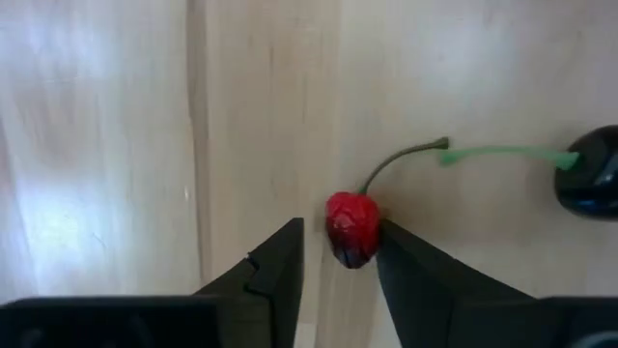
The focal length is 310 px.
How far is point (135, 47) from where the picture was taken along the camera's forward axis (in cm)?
10.8

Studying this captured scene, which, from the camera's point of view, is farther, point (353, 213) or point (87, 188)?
point (87, 188)

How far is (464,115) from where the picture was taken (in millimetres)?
96

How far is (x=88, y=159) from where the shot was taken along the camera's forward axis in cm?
12.3

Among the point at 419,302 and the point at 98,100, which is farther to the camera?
the point at 98,100

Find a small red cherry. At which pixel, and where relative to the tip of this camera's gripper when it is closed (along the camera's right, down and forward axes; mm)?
[351, 227], offset (2, -3, -12)

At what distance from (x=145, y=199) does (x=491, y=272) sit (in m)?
0.131

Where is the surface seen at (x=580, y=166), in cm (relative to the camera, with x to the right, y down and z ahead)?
(7.5, -0.3, 8.6)

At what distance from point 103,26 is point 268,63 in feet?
0.201

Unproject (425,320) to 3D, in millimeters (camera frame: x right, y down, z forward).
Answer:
(25, 31, 68)

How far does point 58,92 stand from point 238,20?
77 millimetres

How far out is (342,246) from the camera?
10.0 cm

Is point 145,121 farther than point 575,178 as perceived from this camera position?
Yes

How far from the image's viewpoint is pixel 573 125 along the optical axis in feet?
0.301

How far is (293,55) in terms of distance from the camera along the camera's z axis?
10.0 centimetres

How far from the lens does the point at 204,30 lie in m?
0.103

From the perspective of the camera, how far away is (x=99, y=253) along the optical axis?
0.135 metres

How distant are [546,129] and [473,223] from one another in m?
0.036
